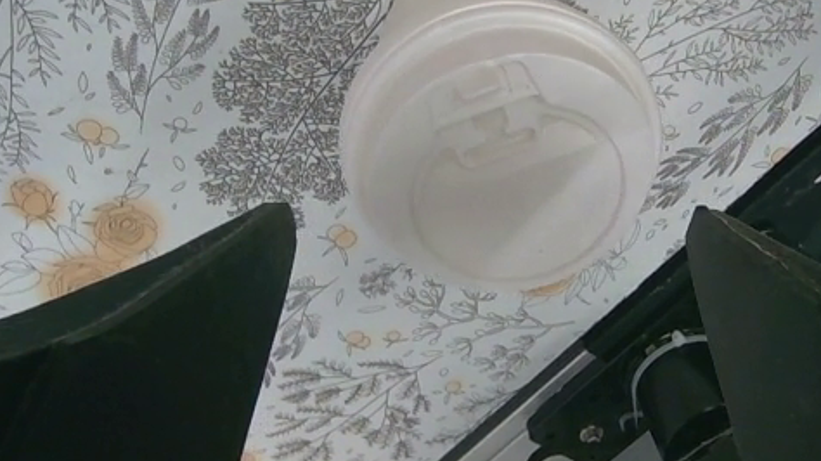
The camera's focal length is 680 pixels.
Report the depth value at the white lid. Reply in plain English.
The camera depth at the white lid is 6.7 inches.

